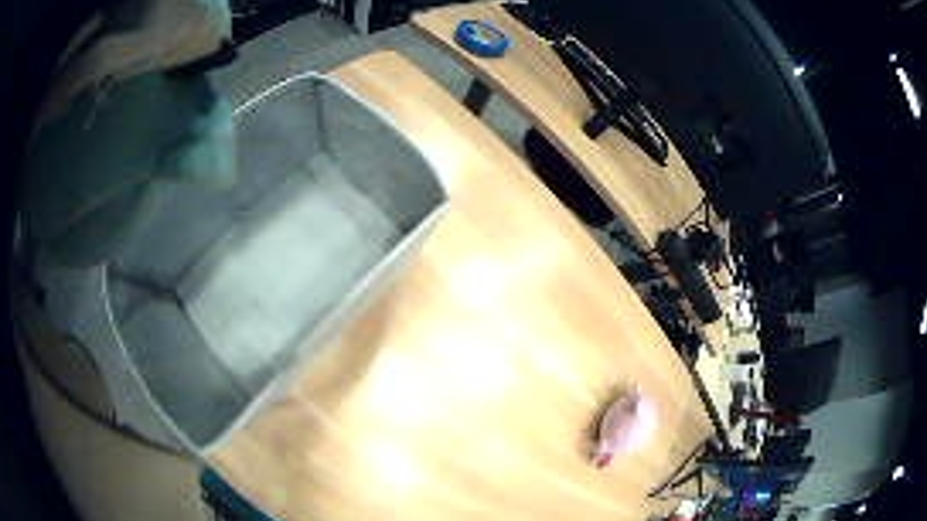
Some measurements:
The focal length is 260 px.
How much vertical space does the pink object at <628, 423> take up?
I'd say 9.1 centimeters.
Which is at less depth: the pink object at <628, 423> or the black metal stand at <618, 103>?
The pink object is in front.
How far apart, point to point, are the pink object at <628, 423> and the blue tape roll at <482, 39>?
Close to 78.8 centimeters.
